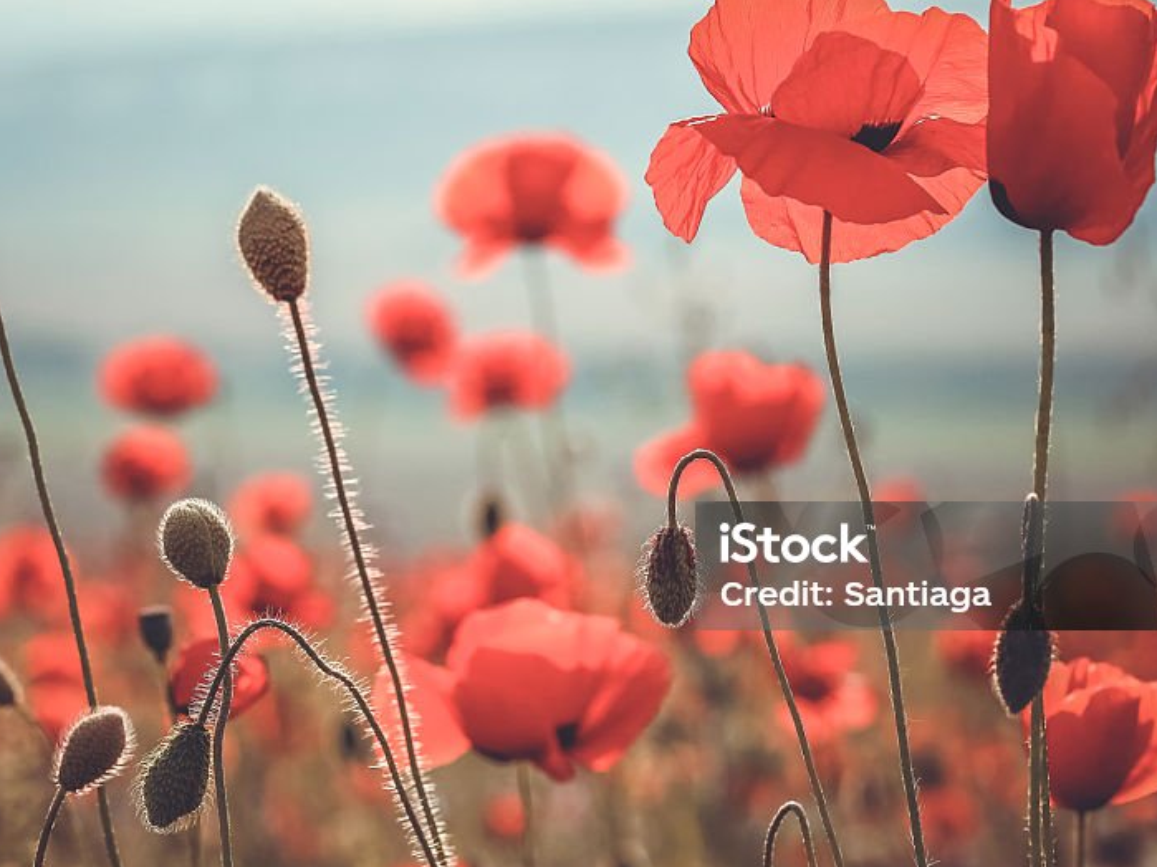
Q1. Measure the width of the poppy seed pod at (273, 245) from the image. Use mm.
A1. Around 13 mm, I'd say.

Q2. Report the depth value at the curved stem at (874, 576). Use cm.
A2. That's 40.3 cm.

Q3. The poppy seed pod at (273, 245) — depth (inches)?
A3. Estimated at 17.4 in.

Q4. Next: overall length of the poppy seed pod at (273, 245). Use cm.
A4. 2.2 cm end to end.

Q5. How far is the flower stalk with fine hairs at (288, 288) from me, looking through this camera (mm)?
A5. Depth: 447 mm.

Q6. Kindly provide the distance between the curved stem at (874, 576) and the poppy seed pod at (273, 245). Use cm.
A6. About 13.0 cm.

